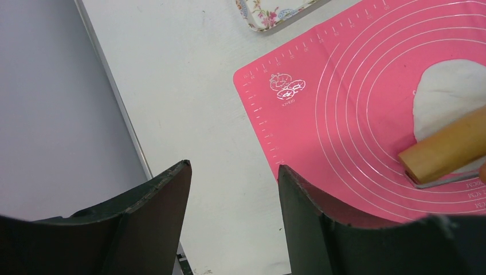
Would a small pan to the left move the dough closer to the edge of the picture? yes
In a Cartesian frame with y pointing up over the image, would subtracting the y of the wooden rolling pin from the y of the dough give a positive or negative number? positive
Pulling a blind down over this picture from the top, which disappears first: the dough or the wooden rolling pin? the dough
